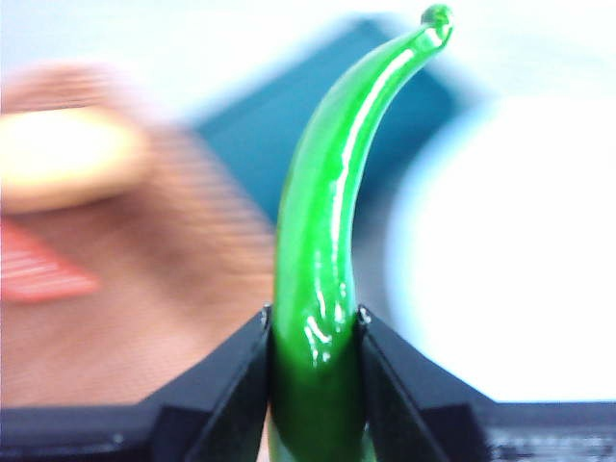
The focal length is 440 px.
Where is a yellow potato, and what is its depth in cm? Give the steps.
Pixel: (64, 158)
Opposite edges: (69, 109), (77, 204)
Size in pixels = sqrt((77 - 69)**2 + (204 - 109)**2) = 95 px
Actual size ~ 6.1 cm
Depth = focal length * actual size / size in pixels = 440 * 6.1 / 95 = 28.3 cm
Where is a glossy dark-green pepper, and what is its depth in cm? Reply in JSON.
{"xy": [318, 425], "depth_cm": 9.5}
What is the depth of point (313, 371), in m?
0.095
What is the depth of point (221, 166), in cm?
35.3
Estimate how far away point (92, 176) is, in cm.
28.2
